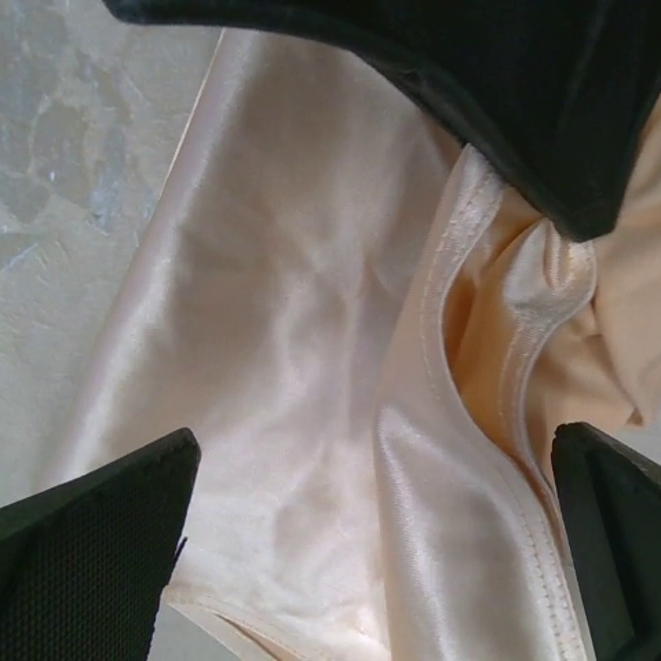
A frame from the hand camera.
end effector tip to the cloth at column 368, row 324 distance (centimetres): 4
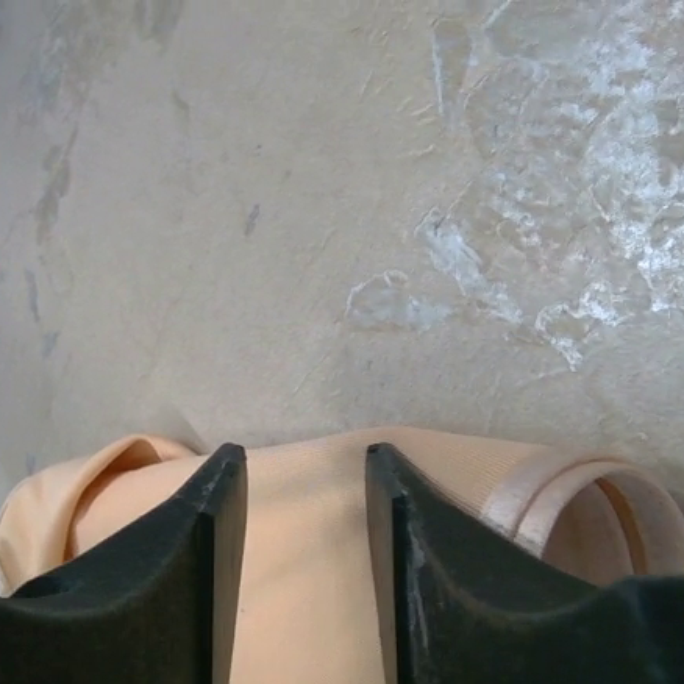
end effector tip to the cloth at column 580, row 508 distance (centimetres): 6
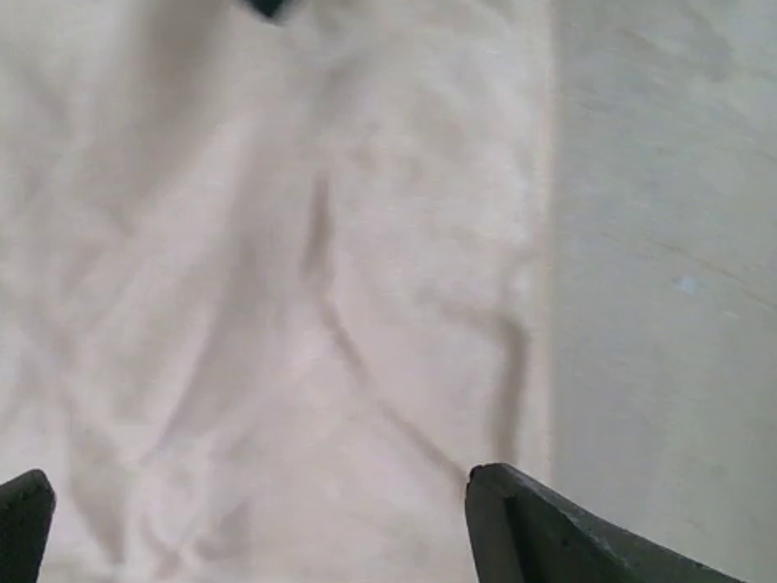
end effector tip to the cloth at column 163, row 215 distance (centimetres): 12
